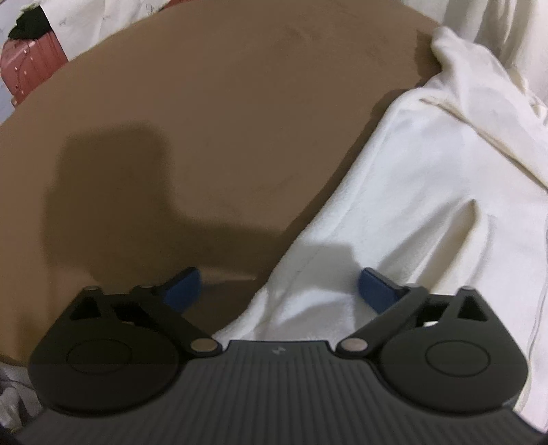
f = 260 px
[request] What's the distance from my viewpoint to the surface at (376, 244)? Roughly is fine.
[reply] About 161mm.
[request] Is the surface at (306, 350) nearer the camera than the brown table seen at (206, 120), or is it the reverse?
[reply] The surface at (306, 350).
[request] Can you tell how far the surface at (325, 48) is from the camera? Roughly is fine.
[reply] About 213mm.
[request] Under 68mm from the camera, the surface at (364, 263)? True or false?
[reply] False.
